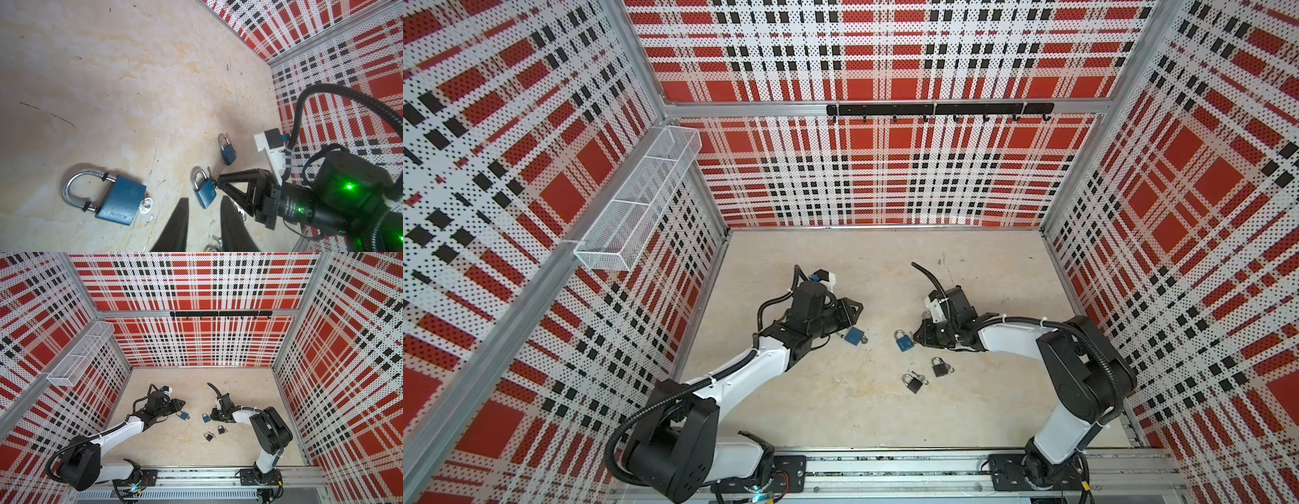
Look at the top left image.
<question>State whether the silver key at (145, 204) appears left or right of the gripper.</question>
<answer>Hmm, left.</answer>
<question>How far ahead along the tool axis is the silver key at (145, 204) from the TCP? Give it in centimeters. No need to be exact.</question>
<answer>The silver key at (145, 204): 7 cm.</answer>
